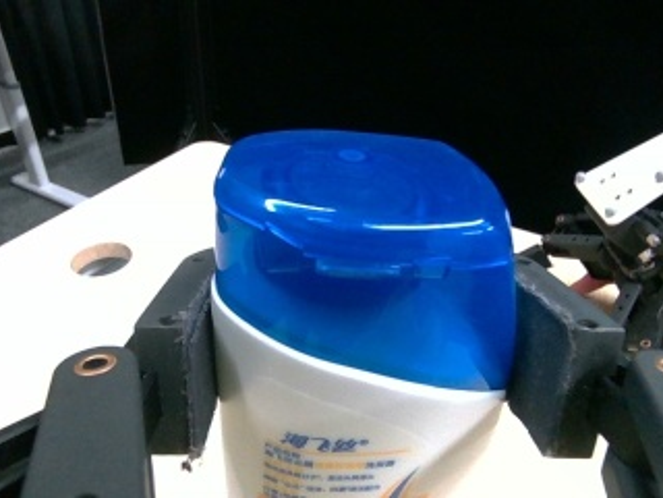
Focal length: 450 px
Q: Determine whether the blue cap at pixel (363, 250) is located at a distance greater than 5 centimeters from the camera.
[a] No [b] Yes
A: [b] Yes
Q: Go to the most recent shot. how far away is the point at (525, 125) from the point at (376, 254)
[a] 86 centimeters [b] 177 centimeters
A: [a] 86 centimeters
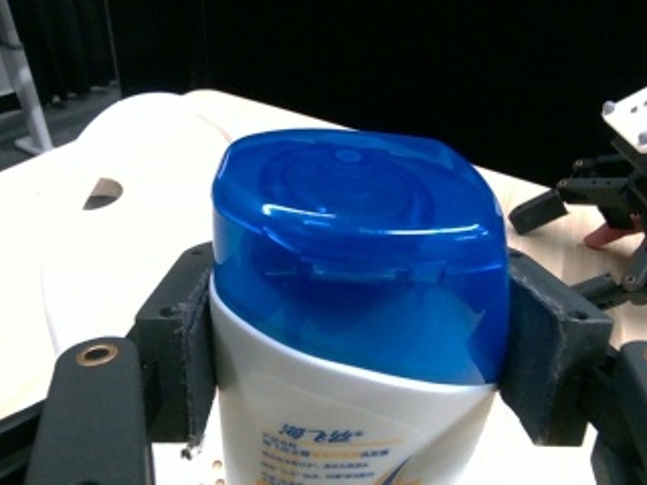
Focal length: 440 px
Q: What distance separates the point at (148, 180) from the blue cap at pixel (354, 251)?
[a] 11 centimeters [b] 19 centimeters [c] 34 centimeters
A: [c] 34 centimeters
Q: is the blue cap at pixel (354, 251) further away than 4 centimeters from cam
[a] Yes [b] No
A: [a] Yes
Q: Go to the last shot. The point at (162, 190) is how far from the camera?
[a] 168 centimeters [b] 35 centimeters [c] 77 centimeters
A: [b] 35 centimeters
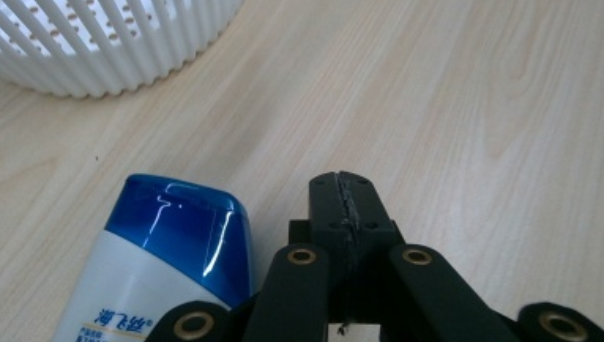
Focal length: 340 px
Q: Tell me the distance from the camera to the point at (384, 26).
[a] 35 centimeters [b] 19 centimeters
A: [b] 19 centimeters
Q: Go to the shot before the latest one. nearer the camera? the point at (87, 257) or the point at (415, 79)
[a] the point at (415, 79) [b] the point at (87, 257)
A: [b] the point at (87, 257)
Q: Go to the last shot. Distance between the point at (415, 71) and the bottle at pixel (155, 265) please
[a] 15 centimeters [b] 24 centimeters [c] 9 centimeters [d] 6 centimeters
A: [a] 15 centimeters
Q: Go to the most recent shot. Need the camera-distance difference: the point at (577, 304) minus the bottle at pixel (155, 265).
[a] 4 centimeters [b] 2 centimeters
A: [a] 4 centimeters
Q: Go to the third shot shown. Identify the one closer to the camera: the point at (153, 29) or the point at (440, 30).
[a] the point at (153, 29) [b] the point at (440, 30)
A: [a] the point at (153, 29)
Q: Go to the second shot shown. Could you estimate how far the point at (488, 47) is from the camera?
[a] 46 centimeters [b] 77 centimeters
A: [b] 77 centimeters
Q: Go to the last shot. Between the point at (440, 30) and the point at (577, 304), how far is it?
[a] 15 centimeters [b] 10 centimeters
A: [a] 15 centimeters
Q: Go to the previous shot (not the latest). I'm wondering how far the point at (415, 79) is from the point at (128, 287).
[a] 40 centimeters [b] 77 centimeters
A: [b] 77 centimeters
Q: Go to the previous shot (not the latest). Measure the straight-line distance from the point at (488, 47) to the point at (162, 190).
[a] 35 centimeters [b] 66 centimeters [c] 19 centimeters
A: [b] 66 centimeters
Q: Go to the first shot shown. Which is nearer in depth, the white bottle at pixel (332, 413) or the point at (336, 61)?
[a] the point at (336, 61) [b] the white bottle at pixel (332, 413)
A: [b] the white bottle at pixel (332, 413)
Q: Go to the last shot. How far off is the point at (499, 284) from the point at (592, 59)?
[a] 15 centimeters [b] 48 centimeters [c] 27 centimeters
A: [a] 15 centimeters
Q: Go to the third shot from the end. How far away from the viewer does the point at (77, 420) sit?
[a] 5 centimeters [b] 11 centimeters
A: [a] 5 centimeters
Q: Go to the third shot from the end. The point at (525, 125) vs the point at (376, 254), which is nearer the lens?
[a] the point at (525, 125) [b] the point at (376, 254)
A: [b] the point at (376, 254)
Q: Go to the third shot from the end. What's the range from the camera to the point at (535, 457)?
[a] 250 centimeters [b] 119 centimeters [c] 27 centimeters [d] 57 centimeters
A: [c] 27 centimeters
